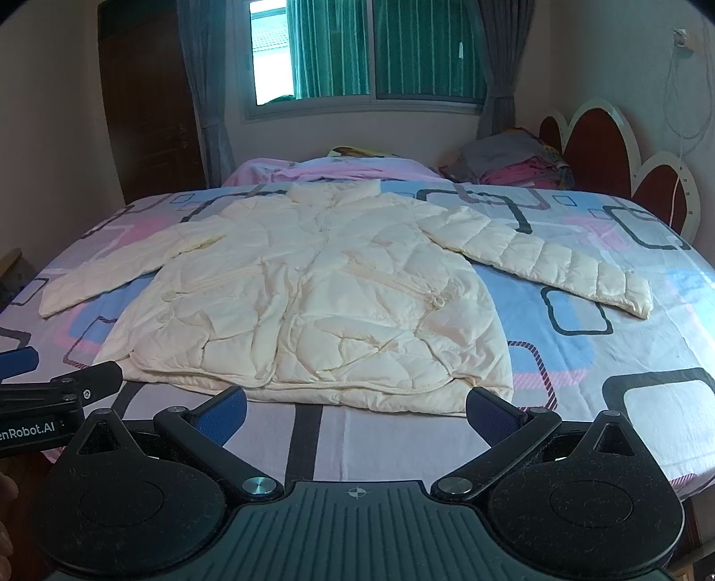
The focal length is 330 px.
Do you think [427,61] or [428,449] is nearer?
[428,449]

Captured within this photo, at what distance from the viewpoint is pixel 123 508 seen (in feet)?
0.14

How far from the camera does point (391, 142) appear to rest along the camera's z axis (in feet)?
6.58

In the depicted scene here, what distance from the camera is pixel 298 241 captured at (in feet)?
1.90

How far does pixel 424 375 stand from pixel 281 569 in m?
0.29

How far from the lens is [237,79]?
68.29 inches

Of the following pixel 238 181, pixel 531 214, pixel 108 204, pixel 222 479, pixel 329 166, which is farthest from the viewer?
pixel 108 204

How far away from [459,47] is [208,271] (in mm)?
2220

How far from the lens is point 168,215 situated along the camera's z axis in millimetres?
793

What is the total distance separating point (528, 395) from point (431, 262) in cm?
23.6

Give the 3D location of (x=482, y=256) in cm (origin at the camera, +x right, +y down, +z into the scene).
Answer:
(20.4, -8.8, 51.3)

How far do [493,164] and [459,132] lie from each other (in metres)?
0.57

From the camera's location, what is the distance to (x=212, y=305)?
0.41m

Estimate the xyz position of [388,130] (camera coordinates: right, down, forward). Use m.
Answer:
(0.204, -1.178, 1.958)

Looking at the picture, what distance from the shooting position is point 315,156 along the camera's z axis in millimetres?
2064

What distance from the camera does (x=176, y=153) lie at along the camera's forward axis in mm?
1979

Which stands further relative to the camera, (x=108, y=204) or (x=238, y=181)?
(x=108, y=204)

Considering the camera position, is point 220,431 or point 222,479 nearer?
point 222,479

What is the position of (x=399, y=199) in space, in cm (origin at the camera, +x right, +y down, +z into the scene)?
(9.2, -23.9, 69.4)

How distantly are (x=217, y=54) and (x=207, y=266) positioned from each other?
1.99 m

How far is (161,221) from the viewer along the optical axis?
75.8cm

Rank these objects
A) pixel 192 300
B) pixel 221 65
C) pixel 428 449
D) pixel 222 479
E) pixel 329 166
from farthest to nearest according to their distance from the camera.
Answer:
pixel 221 65 > pixel 329 166 > pixel 192 300 > pixel 428 449 > pixel 222 479

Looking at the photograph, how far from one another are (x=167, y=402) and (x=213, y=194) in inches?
30.21
